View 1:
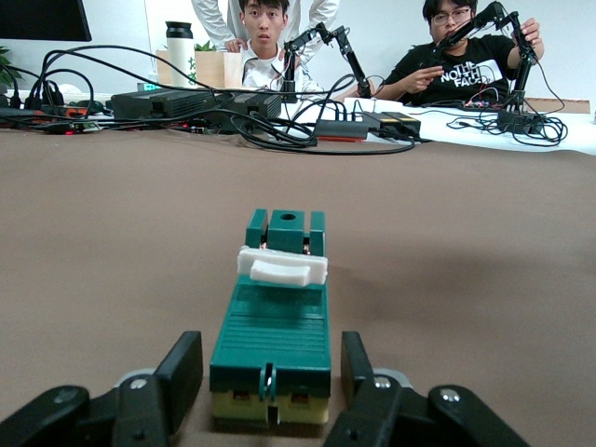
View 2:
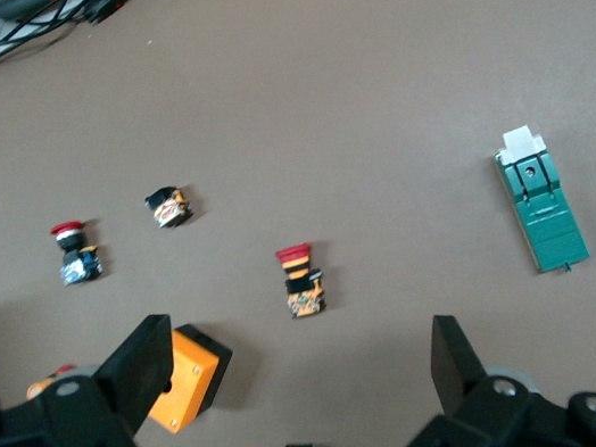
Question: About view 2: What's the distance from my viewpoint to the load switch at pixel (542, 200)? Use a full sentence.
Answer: Measured from the camera, the load switch at pixel (542, 200) is 0.403 m away.

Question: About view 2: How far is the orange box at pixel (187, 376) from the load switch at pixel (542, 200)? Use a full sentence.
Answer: The 3D distance between the orange box at pixel (187, 376) and the load switch at pixel (542, 200) comes to 0.396 m.

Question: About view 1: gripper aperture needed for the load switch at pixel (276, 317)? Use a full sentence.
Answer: The width across the load switch at pixel (276, 317) works out to 0.043 m.

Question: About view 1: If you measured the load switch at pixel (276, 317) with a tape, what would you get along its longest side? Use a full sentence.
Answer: The maximum extent of the load switch at pixel (276, 317) is roughly 0.100 m.

